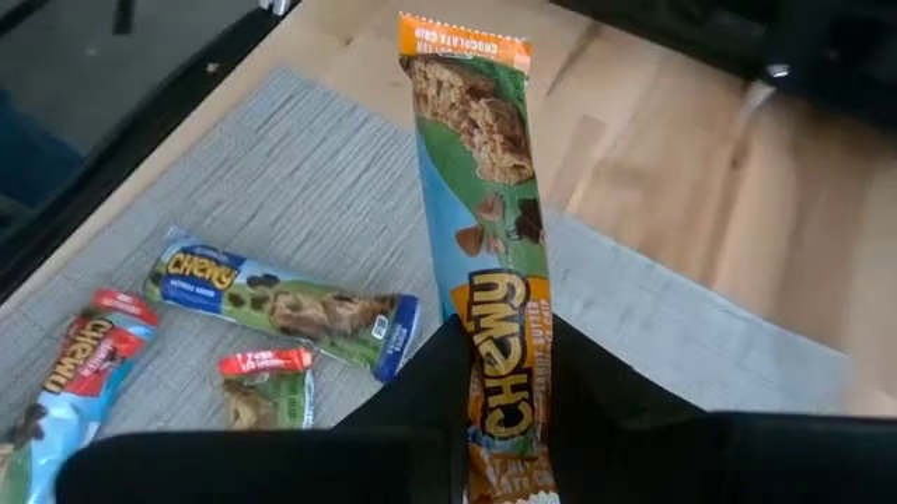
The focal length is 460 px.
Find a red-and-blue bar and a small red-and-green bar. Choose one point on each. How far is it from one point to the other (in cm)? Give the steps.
Red-and-blue bar: pixel (74, 363), depth: about 19.5 cm
Small red-and-green bar: pixel (268, 389), depth: about 20.0 cm
Difference across the image: about 8.4 cm
Depth difference = 20.0 - 19.5 = 0.5 cm
Distance = sqrt(difference across the image^2 + depth difference^2) = sqrt(8.4^2 + 0.5^2) = 8.4 cm
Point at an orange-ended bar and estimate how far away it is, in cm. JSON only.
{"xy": [487, 238], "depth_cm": 9.5}
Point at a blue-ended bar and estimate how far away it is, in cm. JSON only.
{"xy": [283, 304], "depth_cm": 21.2}
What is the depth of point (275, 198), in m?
0.254
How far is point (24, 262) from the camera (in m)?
0.232
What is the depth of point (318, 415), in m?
0.209
